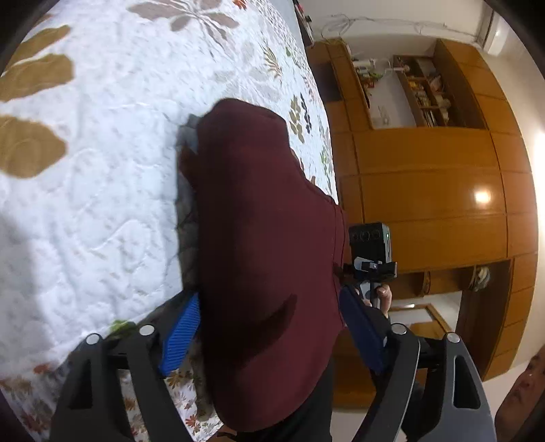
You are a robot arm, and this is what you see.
The surface at 395,244 or the surface at 218,263: which one is farther away from the camera?
The surface at 395,244.
depth from camera for the surface at 419,252
1271 mm.
Ranking the surface at 189,161 and the surface at 355,310 by distance from the camera, which comes out farther?
The surface at 189,161.
Length of the straight line joining the surface at 355,310 and the surface at 189,161?
136 mm.
